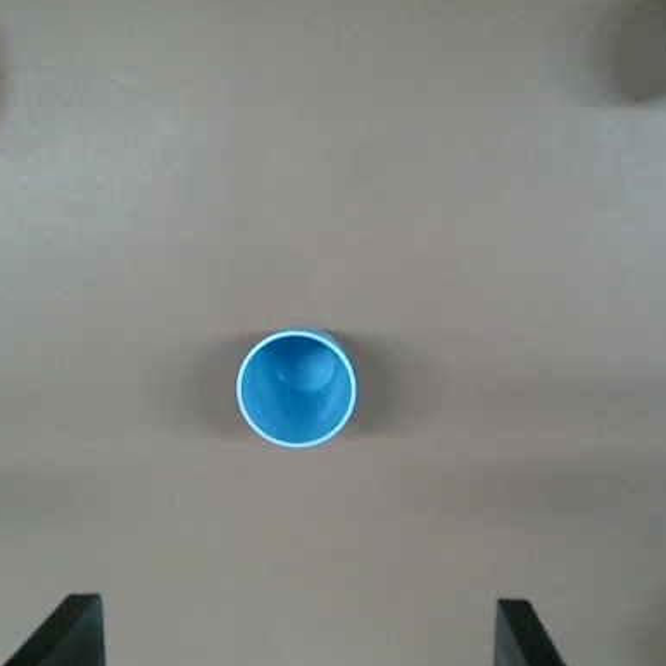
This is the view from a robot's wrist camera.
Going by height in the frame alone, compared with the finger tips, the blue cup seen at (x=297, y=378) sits higher.
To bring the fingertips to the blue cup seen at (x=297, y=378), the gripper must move 0.028 m left, 0.010 m up and 0.385 m forward.
